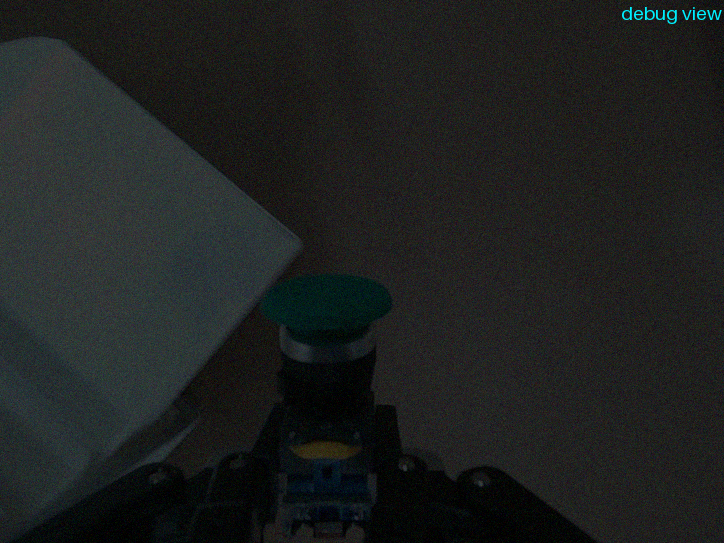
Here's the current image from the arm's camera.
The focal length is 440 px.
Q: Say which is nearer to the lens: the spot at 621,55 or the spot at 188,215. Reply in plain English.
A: Looks like the spot at 188,215.
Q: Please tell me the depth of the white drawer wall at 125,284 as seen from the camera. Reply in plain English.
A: About 13.7 in from the camera.
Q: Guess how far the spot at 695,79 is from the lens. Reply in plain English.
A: That's 16.0 in.
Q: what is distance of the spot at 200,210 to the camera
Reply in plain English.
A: I'd estimate 13.7 in.
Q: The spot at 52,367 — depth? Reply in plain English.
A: Roughly 13.5 in from the viewpoint.
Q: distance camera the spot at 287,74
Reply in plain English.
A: Around 16.5 in.
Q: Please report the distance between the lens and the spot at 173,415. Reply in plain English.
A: About 15.3 in.
